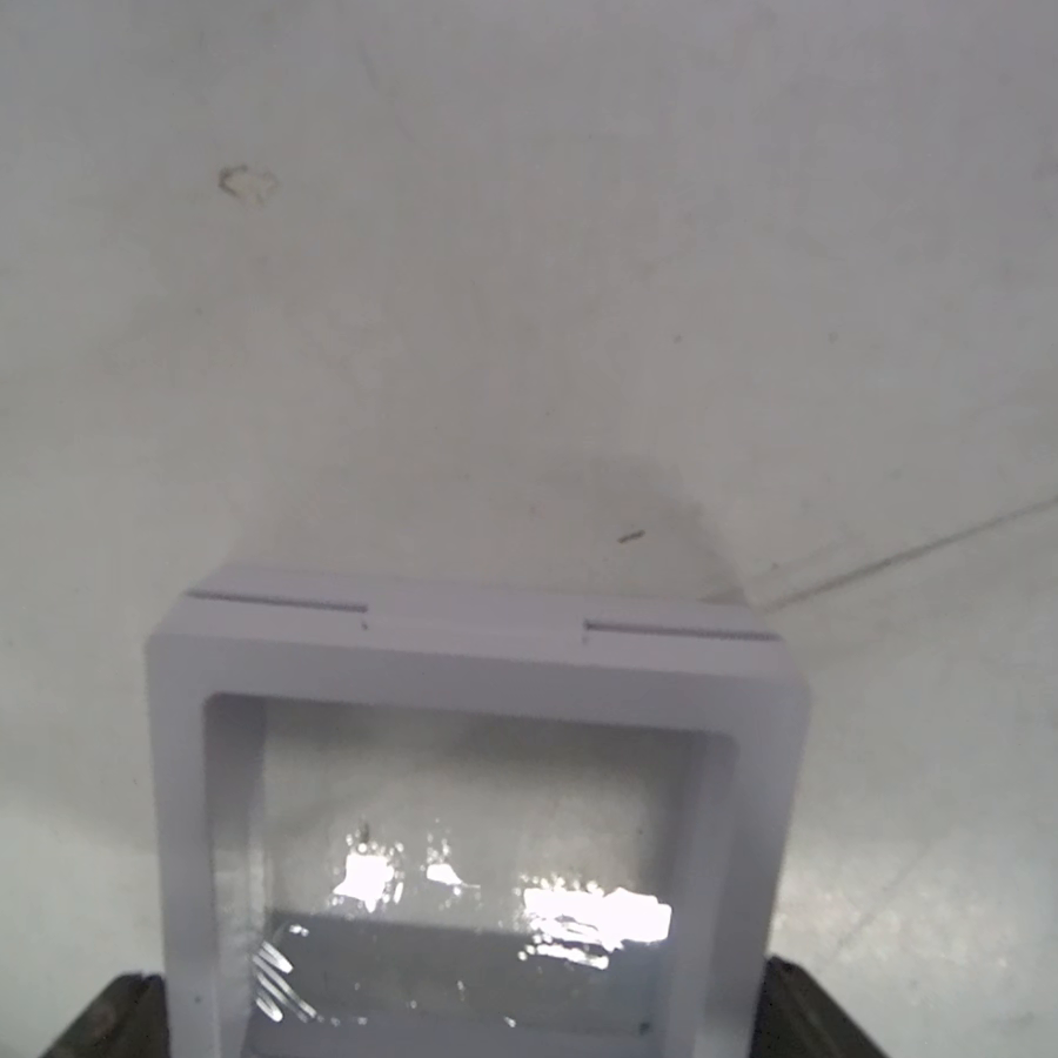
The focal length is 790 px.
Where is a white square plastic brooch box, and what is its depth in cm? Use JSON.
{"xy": [477, 785], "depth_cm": 10.3}
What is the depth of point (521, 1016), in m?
0.111
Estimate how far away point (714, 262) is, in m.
0.084
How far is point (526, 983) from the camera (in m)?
0.110
